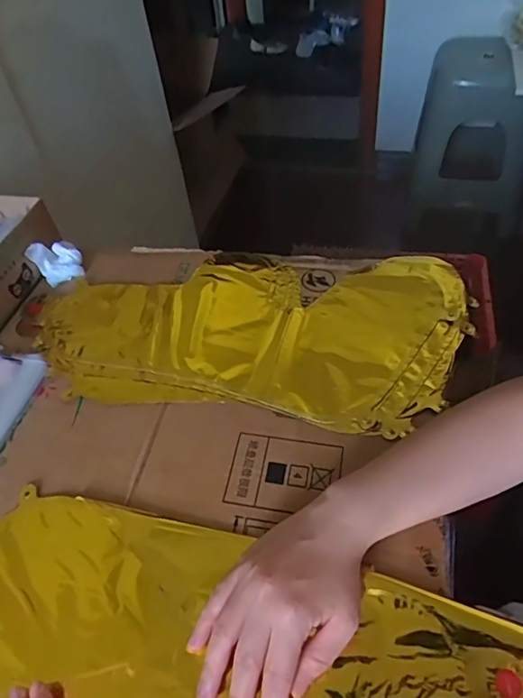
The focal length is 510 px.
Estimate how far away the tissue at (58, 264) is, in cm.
60.4
